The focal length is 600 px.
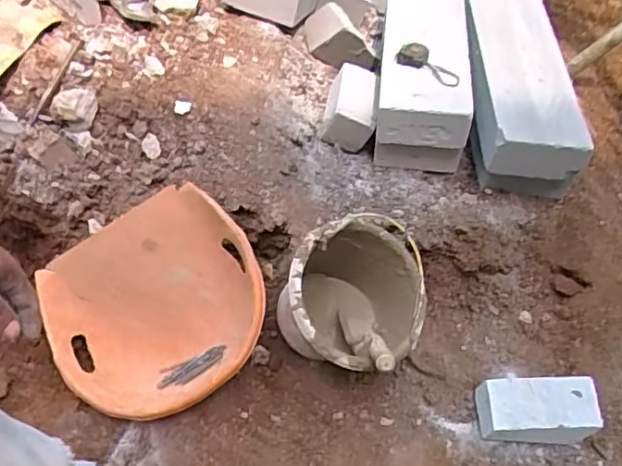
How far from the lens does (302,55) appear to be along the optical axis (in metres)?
1.588

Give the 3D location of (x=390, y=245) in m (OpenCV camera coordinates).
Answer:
(0.163, 0.026, 1.234)

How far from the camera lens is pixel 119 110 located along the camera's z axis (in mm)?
1332

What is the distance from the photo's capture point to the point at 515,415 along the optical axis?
3.904 ft

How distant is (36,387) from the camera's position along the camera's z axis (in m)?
1.275

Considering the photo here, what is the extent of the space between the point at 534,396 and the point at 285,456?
517 mm

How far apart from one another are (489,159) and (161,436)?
0.908m

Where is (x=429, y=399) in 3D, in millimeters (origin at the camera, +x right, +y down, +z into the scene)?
(258, 362, 1295)

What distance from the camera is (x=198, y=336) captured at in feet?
4.231

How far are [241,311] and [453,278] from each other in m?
0.506

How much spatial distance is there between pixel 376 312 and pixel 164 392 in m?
0.486

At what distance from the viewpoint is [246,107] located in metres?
1.367

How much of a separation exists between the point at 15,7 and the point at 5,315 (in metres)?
1.271

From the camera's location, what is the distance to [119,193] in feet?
4.208

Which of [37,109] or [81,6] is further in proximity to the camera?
[81,6]

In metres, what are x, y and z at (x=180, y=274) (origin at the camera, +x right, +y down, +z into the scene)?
(-0.282, 0.089, 1.288)

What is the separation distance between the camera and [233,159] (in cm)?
133.8

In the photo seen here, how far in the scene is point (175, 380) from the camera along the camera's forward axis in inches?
50.04

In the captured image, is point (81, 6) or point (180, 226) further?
point (81, 6)

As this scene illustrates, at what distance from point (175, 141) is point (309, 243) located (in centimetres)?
42.7
